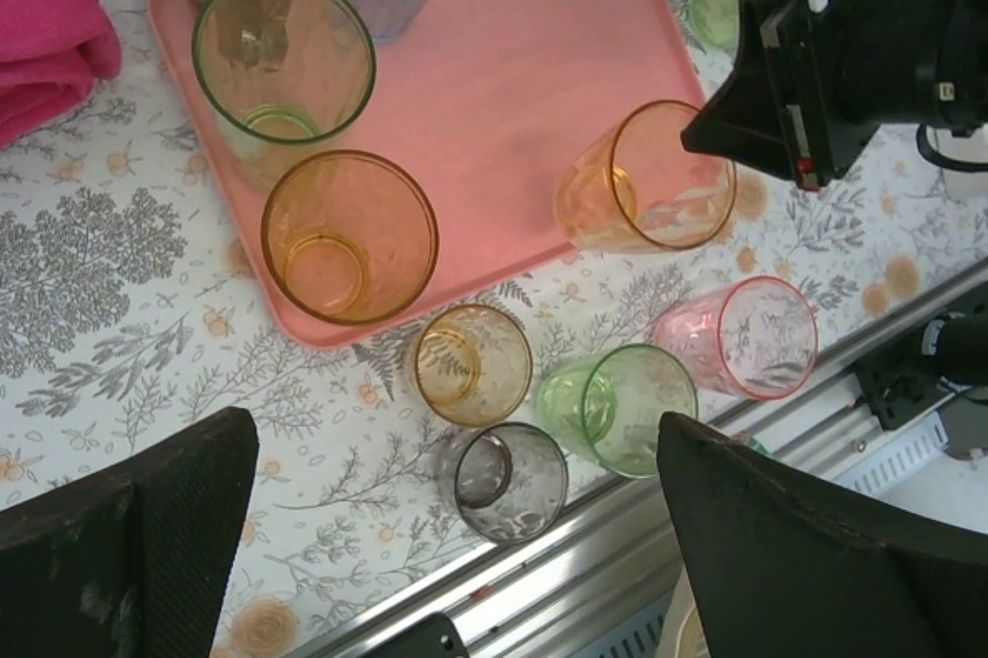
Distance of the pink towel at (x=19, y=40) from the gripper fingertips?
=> 0.336 m
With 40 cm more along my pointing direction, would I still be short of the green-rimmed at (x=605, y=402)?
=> No
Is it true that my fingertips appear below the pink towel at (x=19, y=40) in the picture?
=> Yes
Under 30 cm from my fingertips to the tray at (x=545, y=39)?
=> No
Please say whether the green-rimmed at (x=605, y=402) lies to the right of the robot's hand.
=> Yes
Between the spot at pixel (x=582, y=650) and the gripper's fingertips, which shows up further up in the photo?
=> The gripper's fingertips
